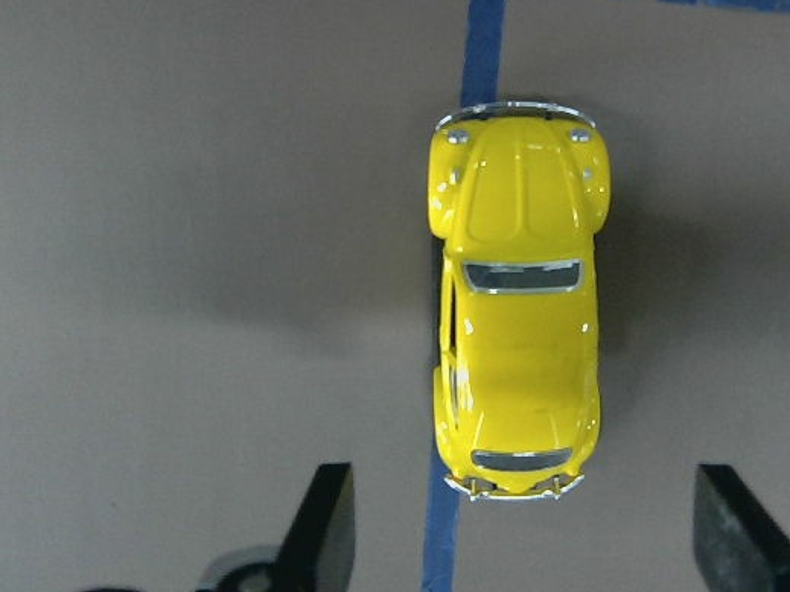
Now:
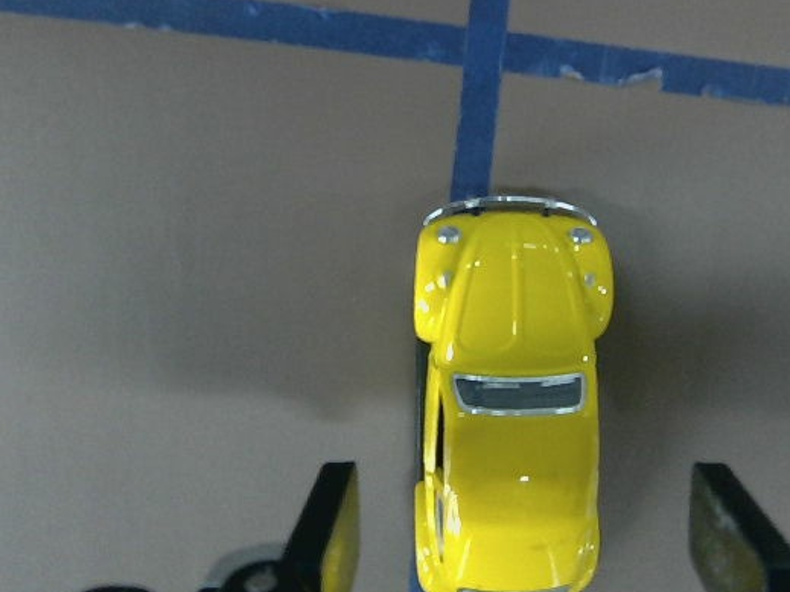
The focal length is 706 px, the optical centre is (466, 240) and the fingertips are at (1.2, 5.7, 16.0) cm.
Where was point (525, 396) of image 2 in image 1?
[529, 278]
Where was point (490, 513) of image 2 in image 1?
[498, 381]
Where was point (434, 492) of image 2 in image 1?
[449, 369]
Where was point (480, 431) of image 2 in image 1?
[488, 309]
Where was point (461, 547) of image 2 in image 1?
[475, 420]
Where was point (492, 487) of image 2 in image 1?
[499, 359]
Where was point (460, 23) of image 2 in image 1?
out of view
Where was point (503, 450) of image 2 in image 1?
[509, 326]
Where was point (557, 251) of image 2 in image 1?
[559, 151]
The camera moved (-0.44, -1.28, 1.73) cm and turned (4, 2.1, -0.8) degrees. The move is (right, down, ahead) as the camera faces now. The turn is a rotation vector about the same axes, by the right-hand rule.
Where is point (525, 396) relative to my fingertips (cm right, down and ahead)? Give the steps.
In image 1: (529, 278)
Lens distortion: small
Corrected for the turn = (529, 278) rotated by (-4, -2.1, 0.8) degrees = (502, 328)
Shift in y = 328 − 396 = -68 px
Pixels from centre = 328 − 240 = 88 px
Depth = (focal length × move down − pixels from centre × move ahead) ÷ shift = (706 × (-1.28) − 88 × 1.73) ÷ (-68) = (-903.68 − 152.24) ÷ (-68) = -1055.92 ÷ (-68) = 15.5 cm
Right of the camera = (x − centre x) × depth ÷ focal length = (525 − 466) × 15.5 ÷ 706 = 1.3 cm
Down from the camera = (y − centre y) × depth ÷ focal length = (396 − 240) × 15.5 ÷ 706 = 3.4 cm
From the fingertips = (right, down, depth) − fingertips = (1.3, 3.4, 15.5) − (1.2, 5.7, 16.0) = (0.1, -2.3, -0.5) cm
Between the fingers? no
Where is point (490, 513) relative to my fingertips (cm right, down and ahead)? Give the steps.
In image 1: (498, 381)
Lens distortion: small
Corrected for the turn = (498, 381) rotated by (-4, -2.1, 0.8) degrees = (470, 433)
Shift in y = 433 − 513 = -80 px
Pixels from centre = 433 − 240 = 193 px
Depth = (focal length × move down − pixels from centre × move ahead) ÷ shift = (706 × (-1.28) − 193 × 1.73) ÷ (-80) = (-903.68 − 333.89) ÷ (-80) = -1237.57 ÷ (-80) = 15.5 cm
Right of the camera = (x − centre x) × depth ÷ focal length = (490 − 466) × 15.5 ÷ 706 = 0.5 cm
Down from the camera = (y − centre y) × depth ÷ focal length = (513 − 240) × 15.5 ÷ 706 = 6.0 cm
From the fingertips = (right, down, depth) − fingertips = (0.5, 6.0, 15.5) − (1.2, 5.7, 16.0) = (-0.7, 0.3, -0.5) cm
Between the fingers? yes
